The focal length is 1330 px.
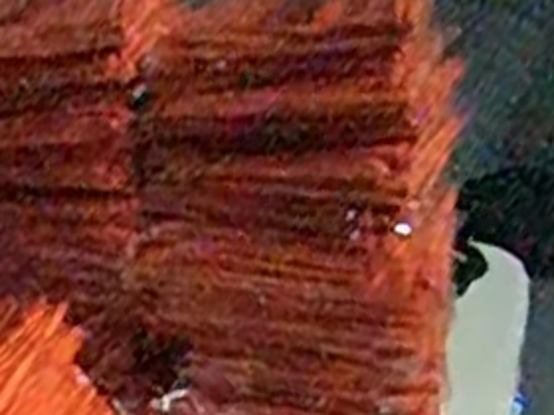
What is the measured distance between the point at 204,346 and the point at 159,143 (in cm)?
10.3

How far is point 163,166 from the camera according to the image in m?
0.628

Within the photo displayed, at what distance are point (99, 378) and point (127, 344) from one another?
0.024m

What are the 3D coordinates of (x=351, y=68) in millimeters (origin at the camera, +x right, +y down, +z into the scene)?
(34, -63, 602)

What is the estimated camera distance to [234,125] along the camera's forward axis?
2.024ft

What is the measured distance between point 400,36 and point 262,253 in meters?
0.122

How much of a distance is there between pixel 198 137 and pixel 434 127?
110 millimetres

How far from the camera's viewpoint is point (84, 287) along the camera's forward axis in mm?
654

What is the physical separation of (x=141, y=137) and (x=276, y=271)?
0.090 metres

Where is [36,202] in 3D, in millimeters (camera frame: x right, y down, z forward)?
(-117, -2, 647)

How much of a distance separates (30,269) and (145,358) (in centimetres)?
7.2

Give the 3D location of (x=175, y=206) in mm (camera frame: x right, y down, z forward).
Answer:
(-48, 0, 632)

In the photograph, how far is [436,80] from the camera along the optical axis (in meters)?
0.630

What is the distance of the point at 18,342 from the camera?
597mm

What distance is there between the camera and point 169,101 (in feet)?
2.028

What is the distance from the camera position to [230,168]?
624 mm

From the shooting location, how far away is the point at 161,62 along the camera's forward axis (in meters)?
0.615

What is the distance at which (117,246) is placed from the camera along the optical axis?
64.3cm
